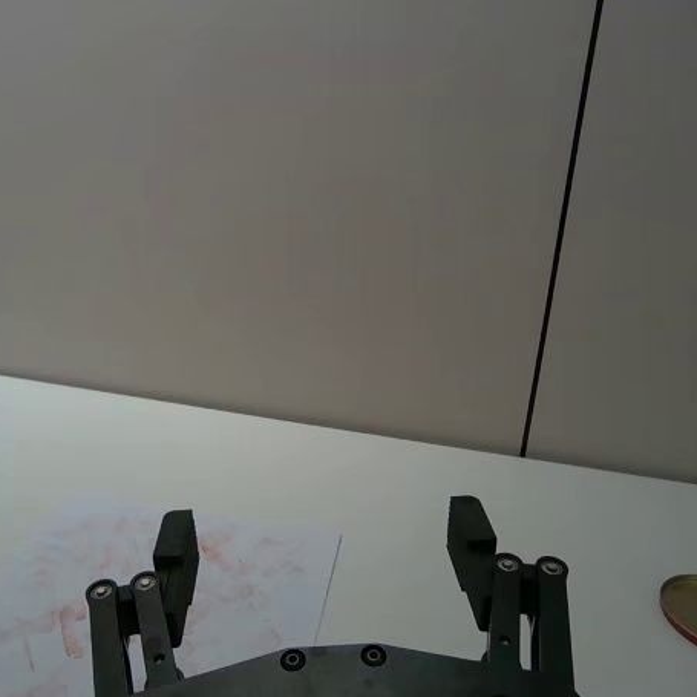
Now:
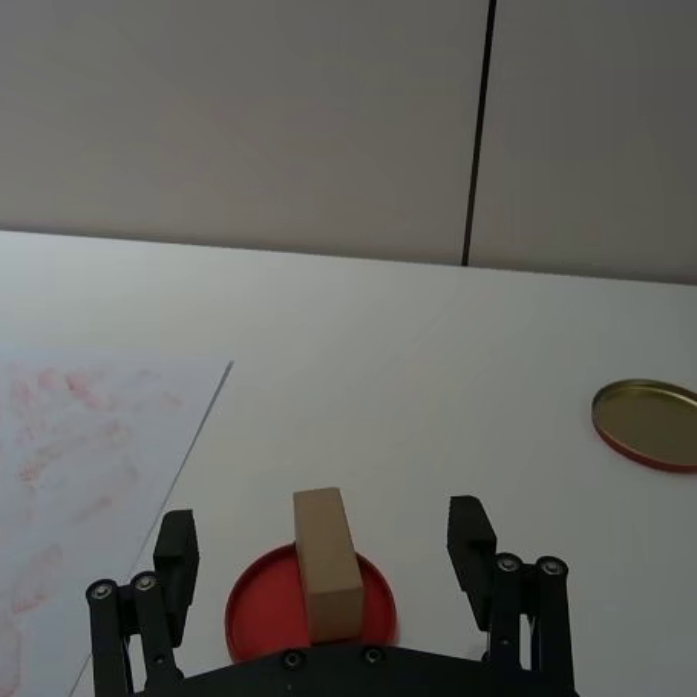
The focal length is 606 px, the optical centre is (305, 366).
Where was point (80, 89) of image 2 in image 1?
[208, 288]
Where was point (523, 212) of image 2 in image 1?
[576, 416]
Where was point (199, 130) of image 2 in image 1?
[305, 329]
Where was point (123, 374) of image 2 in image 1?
[246, 539]
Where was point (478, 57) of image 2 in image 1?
[545, 297]
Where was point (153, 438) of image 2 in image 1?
[286, 603]
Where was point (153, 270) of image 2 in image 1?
[254, 441]
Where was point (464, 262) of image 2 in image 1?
[523, 453]
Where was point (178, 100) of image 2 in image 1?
[291, 304]
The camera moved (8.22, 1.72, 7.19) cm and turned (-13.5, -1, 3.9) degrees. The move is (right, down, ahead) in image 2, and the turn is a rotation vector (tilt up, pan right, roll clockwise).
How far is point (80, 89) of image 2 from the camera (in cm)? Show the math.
In image 1: (208, 288)
Lens distortion: small
With the camera's turn undone = (208, 288) rotated by (13.5, 1, -3.9) degrees = (203, 143)
Parallax in x = 203 - 80 = 123 px
Pixels from centre = 203 - 305 = -102 px
Depth = (focal length * move right - pixels from centre * move ahead) / parallax = (606 * 8.22 - (-102) * 7.19) / 123 = (4981.32 - (-733.38)) / 123 = 5714.7 / 123 = 46.5 cm
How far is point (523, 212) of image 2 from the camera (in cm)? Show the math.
In image 1: (576, 416)
Lens distortion: small
With the camera's turn undone = (576, 416) rotated by (13.5, 1, -3.9) degrees = (590, 253)
Parallax in x = 590 - 523 = 67 px
Pixels from centre = 590 - 305 = 285 px
Depth = (focal length * move right - pixels from centre * move ahead) / parallax = (606 * 8.22 - 285 * 7.19) / 67 = (4981.32 - 2049.15) / 67 = 2932.17 / 67 = 43.8 cm
